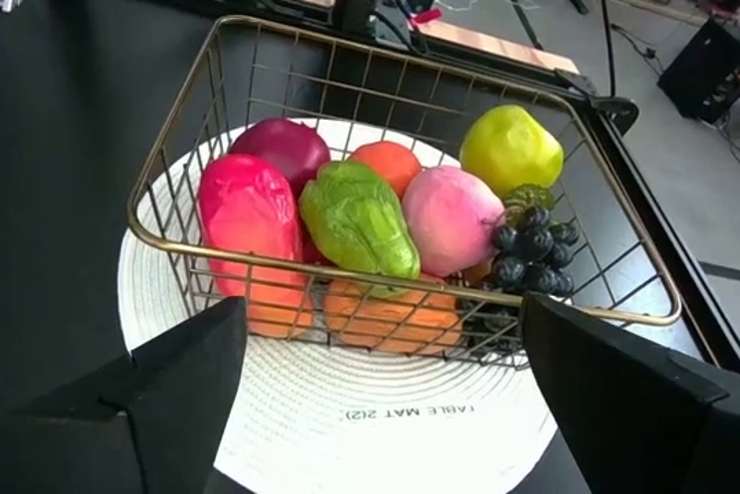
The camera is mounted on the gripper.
Compute the offset of the green pepper from the fingertips (where they meet when closed) in the camera frame, x right, y down, z forward, in millimetres. (-9, -33, 154)
I need the 3D location of the green apple in the camera's coordinate frame (x right, y down, z forward). What is it in millimetres? (111, -67, 317)
